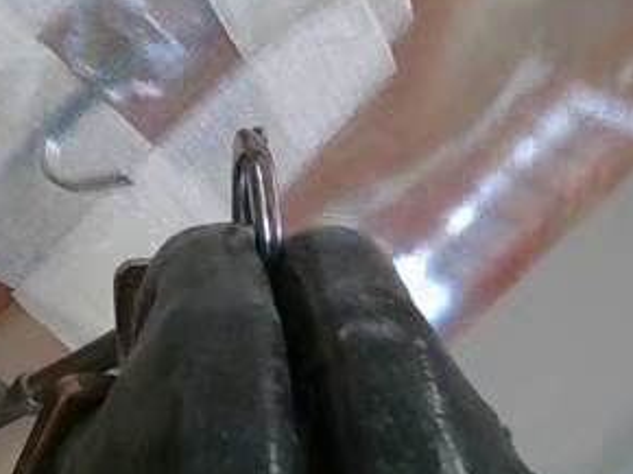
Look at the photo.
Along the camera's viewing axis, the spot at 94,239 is 16.5 cm out.
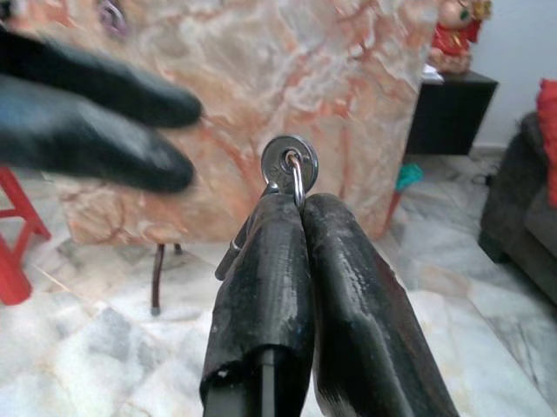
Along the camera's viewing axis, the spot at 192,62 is 78.0 cm out.
